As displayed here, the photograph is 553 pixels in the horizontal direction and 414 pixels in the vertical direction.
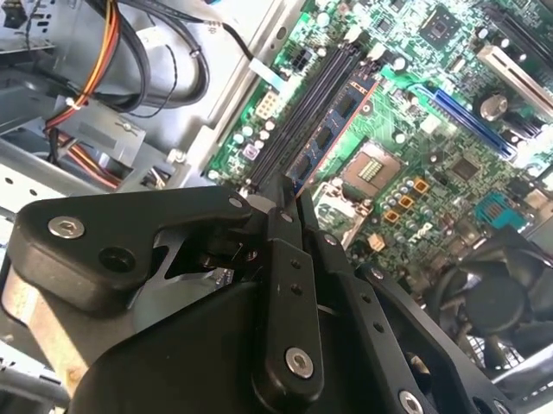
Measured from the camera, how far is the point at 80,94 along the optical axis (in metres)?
0.223

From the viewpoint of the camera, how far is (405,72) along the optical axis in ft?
0.841

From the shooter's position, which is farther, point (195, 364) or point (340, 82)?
point (340, 82)

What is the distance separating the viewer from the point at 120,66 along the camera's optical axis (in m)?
0.267

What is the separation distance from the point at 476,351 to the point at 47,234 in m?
0.268

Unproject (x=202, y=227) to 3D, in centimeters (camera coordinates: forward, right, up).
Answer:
(9.9, -2.1, -0.6)

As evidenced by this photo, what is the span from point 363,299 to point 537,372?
0.198 m

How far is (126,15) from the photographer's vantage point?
0.251 metres

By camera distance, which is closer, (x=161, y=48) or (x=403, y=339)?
(x=403, y=339)

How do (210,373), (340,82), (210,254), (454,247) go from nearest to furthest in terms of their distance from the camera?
(210,373) < (210,254) < (340,82) < (454,247)

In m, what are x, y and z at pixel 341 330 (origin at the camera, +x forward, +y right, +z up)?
(0.083, 0.016, -0.030)

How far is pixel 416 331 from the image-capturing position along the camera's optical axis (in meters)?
0.095

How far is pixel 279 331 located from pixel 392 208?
0.268 meters

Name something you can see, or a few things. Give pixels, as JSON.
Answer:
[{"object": "ram", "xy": [333, 129]}]

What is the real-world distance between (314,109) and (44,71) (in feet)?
0.641

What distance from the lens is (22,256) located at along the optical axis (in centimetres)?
6.4

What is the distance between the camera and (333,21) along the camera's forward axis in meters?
0.240

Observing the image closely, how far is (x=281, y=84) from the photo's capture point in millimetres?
243
